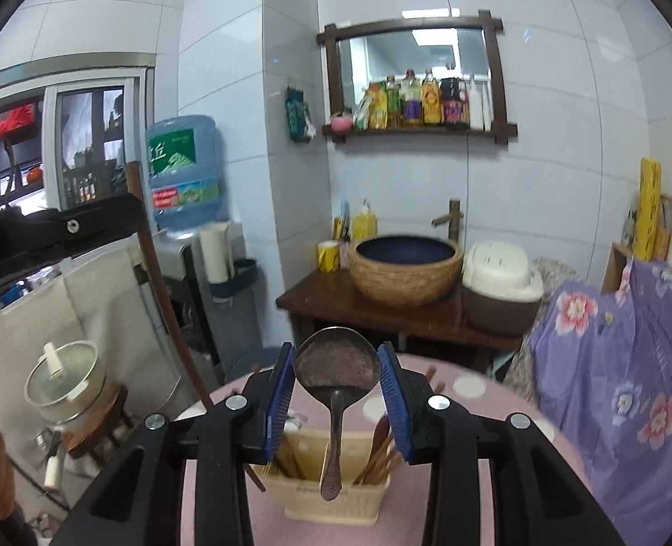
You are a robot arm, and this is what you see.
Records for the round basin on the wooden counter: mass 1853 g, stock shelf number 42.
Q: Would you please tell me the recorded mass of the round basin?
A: The recorded mass of the round basin is 1853 g.
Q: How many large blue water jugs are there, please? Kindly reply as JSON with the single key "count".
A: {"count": 1}
Q: Quick one: depth of the spot at (364, 298) (centimetres)? Return JSON.
A: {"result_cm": 90.0}
Q: Which is the more distant of the spot at (328, 395) and the spot at (449, 201)? Return JSON.
A: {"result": "spot at (449, 201)"}
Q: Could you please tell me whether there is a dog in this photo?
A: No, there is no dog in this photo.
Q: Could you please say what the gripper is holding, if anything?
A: A dark metal spoon
Q: Could you estimate how far the utensil holder located at (336, 504) is from the camera (centimetres)? Return JSON.
A: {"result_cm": 23.6}
